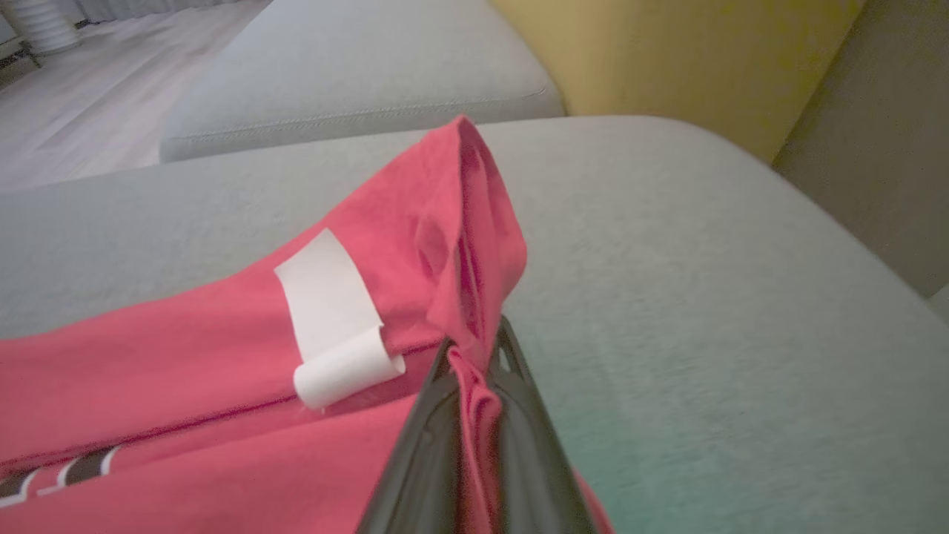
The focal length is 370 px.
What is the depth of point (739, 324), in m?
0.177
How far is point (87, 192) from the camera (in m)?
0.270
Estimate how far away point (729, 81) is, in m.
0.426
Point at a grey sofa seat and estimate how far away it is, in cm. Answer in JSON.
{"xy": [337, 67], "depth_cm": 48.1}
